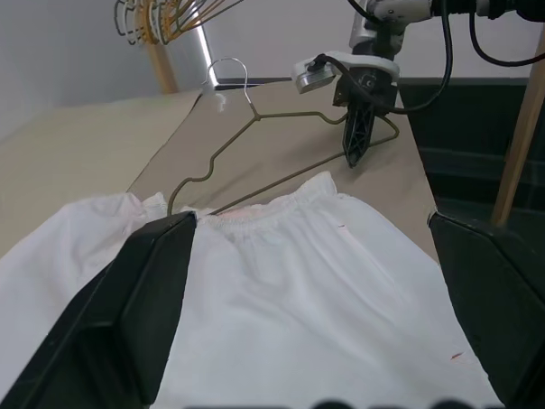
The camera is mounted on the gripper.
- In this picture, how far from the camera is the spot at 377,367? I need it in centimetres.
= 24.1
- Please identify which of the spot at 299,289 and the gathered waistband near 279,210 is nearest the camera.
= spot at 299,289
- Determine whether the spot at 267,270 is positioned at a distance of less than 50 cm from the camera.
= yes
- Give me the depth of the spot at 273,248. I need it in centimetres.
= 34.2
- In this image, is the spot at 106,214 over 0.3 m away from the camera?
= yes
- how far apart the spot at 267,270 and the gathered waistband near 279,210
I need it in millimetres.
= 85
